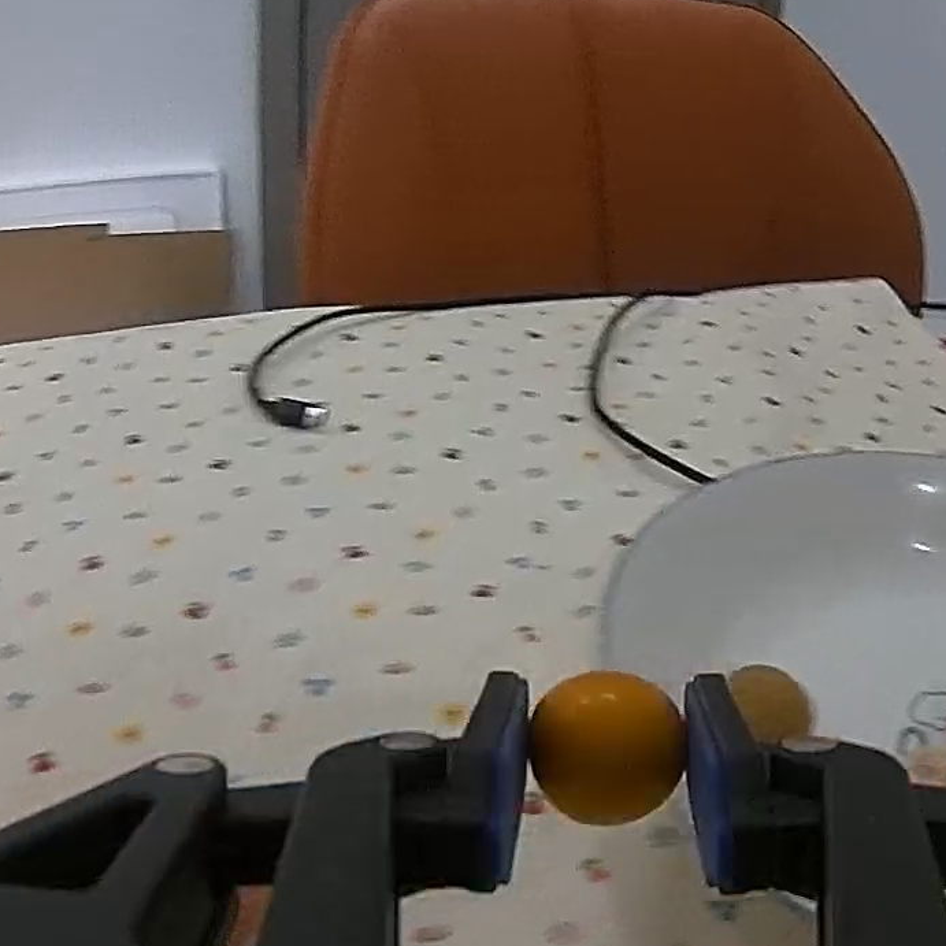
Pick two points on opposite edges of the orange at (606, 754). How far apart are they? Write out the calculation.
Actual size ≈ 2.2 cm
Edges: (606, 671), (606, 824)
Size in the image = 824 − 671 = 153 px
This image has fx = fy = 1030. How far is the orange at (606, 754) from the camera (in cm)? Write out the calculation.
Depth = focal length × actual size / size in the image = 1030 × 2.2 / 153 = 14.8 cm
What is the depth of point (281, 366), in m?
0.440
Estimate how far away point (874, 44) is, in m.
1.425
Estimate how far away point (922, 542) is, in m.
0.322
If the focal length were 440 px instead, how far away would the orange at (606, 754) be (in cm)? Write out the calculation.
Depth = focal length × actual size / size in the image = 440 × 2.2 / 153 = 6.3 cm
